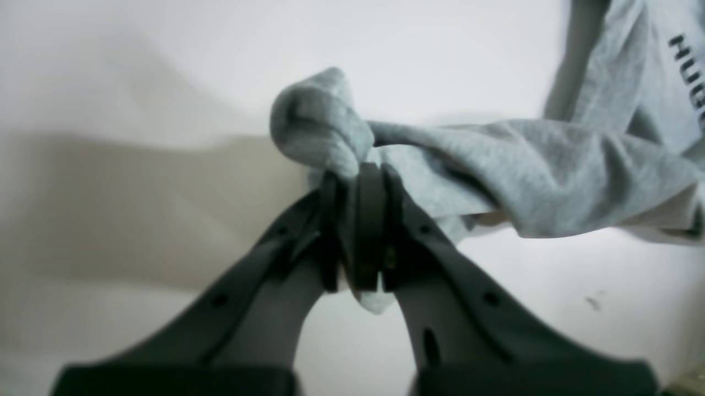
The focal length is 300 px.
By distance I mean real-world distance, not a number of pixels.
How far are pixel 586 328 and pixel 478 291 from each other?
231 mm

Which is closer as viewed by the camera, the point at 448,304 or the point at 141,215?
the point at 448,304

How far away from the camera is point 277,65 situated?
197mm

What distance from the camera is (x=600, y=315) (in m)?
0.23

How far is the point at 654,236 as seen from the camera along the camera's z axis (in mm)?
237

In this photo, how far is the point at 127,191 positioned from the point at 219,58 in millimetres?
101

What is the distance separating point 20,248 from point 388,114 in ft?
0.79

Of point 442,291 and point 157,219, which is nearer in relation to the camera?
point 442,291

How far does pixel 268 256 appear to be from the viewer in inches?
2.98

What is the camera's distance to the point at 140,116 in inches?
7.22

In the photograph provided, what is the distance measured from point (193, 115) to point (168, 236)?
7.8 centimetres

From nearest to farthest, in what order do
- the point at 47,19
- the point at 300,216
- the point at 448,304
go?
the point at 448,304, the point at 300,216, the point at 47,19

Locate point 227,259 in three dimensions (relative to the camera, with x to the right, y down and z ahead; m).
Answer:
(-0.084, 0.038, 0.191)

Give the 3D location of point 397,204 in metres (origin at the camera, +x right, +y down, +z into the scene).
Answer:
(0.013, 0.001, 0.097)

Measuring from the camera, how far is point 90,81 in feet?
0.59

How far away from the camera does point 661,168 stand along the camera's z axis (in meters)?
0.17

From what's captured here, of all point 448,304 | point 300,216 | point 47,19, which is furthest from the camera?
point 47,19

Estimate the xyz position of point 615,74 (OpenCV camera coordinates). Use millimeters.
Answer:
(184, -91, 211)

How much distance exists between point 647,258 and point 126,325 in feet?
1.25

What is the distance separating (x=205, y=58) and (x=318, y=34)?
75mm

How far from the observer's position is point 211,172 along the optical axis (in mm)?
190

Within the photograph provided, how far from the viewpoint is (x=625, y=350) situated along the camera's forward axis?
0.23 metres
